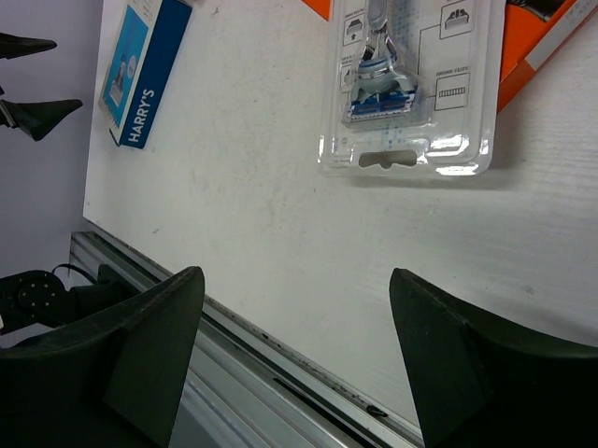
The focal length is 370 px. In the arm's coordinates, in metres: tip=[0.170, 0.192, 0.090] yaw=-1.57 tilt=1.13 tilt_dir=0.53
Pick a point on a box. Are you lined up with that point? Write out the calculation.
Box: at (154, 23)
Where the gripper would land if lowered straight down: (409, 258)
Offset right in the image ≈ -0.285 m
Offset up in the image ≈ 0.244 m
Image right, in the arm's axes = (cos(yaw), sin(yaw)) = (cos(-1.57), sin(-1.57)) = (0.001, -1.000)
Image up, in the arm's axes = (-sin(yaw), cos(yaw)) = (1.000, 0.001)
Move = offset right × image right + offset up × image up = -0.285 × (0.001, -1.000) + 0.244 × (1.000, 0.001) = (0.244, 0.285) m
Target = tip + move = (0.170, 0.192) + (0.244, 0.285) = (0.414, 0.477) m
Distance to move = √(0.244² + 0.285²) = 0.375 m
Lined up (within 0.02 m)? 0.375 ≥ 0.02, so no
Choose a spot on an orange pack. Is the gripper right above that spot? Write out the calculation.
Orange pack: at (538, 25)
Where the gripper would land if lowered straight down: (409, 258)
Offset right in the image ≈ 0.072 m
Offset up in the image ≈ 0.100 m
Image right, in the arm's axes = (cos(yaw), sin(yaw)) = (cos(-1.57), sin(-1.57)) = (0.001, -1.000)
Image up, in the arm's axes = (-sin(yaw), cos(yaw)) = (1.000, 0.001)
Move = offset right × image right + offset up × image up = 0.072 × (0.001, -1.000) + 0.100 × (1.000, 0.001) = (0.100, -0.072) m
Target = tip + move = (0.170, 0.192) + (0.100, -0.072) = (0.270, 0.120) m
Distance to move = √(0.100² + (-0.072)²) = 0.123 m
Lined up (within 0.02 m)? 0.123 ≥ 0.02, so no
